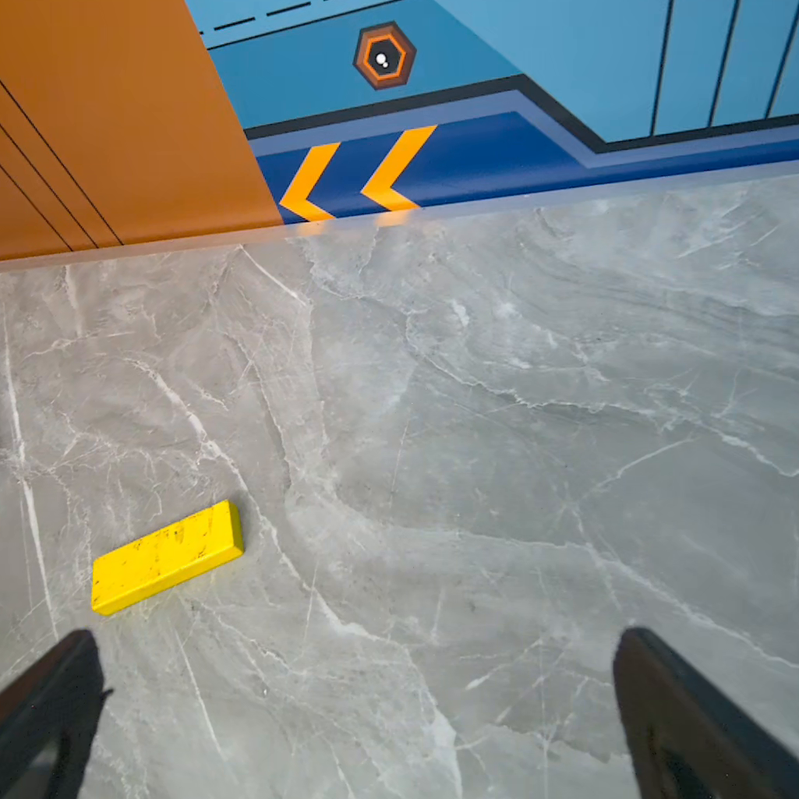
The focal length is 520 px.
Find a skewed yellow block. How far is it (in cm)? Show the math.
Pixel: (178, 553)
Edges: (93, 591), (239, 525)
Apparent size = √((239 - 93)² + (591 - 525)²) = 160 px
True size ≈ 9.4 cm
Depth = focal length · true size / apparent size = 520 · 9.4 / 160 = 30.6 cm
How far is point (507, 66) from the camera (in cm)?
37.8
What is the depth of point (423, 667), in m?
0.251
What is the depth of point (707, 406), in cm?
28.4
